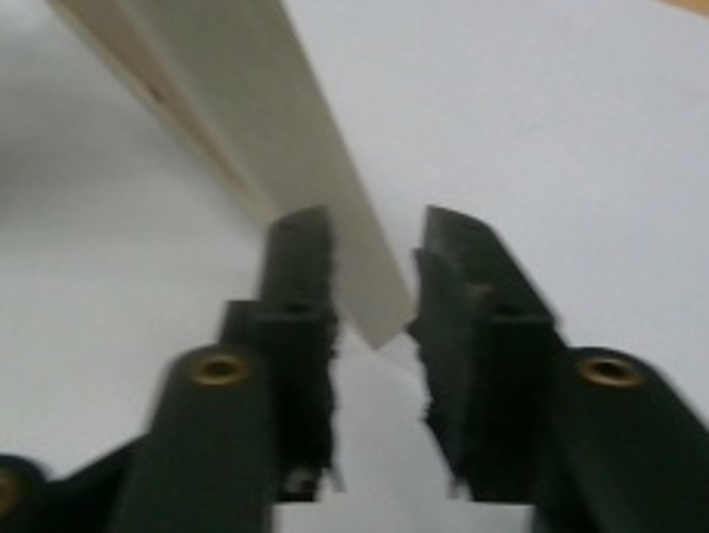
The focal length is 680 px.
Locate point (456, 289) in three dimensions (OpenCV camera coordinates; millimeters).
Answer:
(13, 3, 87)

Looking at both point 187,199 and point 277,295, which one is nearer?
point 277,295

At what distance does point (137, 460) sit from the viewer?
0.06 metres

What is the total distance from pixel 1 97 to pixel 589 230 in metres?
0.25

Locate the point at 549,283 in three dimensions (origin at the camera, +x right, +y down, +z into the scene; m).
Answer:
(0.062, 0.005, 0.222)

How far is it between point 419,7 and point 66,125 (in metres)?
0.18

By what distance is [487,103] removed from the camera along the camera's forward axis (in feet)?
0.92

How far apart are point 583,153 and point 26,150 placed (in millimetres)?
219

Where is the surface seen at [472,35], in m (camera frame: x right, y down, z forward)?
(0.054, -0.108, 0.314)

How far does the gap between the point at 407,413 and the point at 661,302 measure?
9.0cm

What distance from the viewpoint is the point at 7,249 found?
0.743ft

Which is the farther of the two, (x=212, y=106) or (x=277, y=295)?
(x=212, y=106)

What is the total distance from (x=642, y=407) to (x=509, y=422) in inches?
0.67

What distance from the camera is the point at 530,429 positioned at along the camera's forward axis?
0.08 meters

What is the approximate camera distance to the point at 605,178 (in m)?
0.25

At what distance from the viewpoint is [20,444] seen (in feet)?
0.60

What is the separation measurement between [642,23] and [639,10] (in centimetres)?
1.1

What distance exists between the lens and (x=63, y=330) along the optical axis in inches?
8.12

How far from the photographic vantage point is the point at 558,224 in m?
0.24

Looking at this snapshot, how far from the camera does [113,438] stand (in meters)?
0.18

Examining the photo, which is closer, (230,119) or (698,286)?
(230,119)

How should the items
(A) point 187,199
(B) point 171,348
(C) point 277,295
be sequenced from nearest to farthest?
(C) point 277,295 < (B) point 171,348 < (A) point 187,199

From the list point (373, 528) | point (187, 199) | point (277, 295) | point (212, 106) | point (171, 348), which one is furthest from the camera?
point (187, 199)
